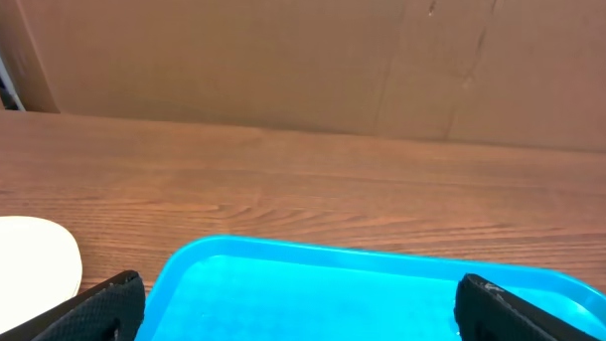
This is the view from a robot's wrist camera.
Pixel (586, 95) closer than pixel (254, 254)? no
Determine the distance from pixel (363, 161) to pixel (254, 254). 27.4 centimetres
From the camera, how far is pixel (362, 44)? 54.2 centimetres
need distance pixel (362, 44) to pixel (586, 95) 43.4 centimetres
